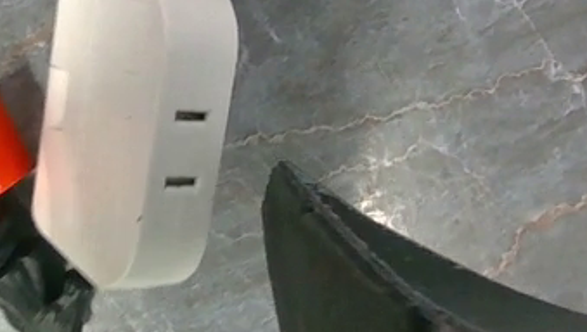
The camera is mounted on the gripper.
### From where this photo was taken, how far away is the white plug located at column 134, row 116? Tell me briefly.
138 mm, roughly.

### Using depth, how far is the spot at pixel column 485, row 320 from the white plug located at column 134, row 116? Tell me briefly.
Close to 78 mm.

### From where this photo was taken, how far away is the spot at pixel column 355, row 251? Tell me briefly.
Approximately 104 mm.

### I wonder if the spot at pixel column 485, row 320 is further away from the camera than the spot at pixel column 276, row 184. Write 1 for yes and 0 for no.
0

